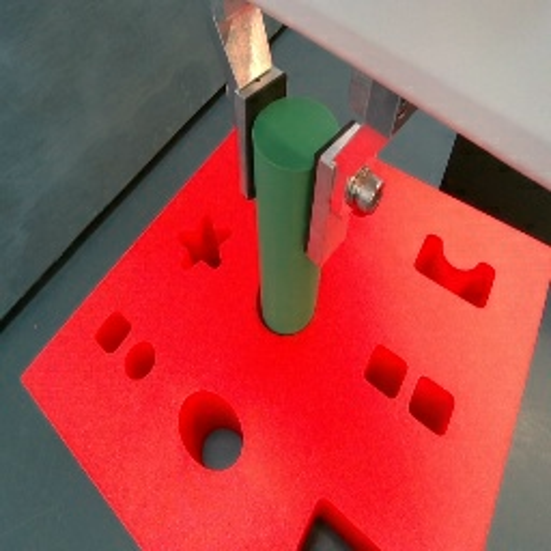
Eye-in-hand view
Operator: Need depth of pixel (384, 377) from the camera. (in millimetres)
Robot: 196 mm.
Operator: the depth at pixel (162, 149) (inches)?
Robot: 14.0 in.
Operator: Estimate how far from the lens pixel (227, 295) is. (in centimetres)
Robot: 20.6 cm.
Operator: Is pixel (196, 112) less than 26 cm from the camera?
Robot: No.
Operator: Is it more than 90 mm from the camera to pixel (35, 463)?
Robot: Yes.
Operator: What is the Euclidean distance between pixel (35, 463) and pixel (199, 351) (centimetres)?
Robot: 13.3 cm.
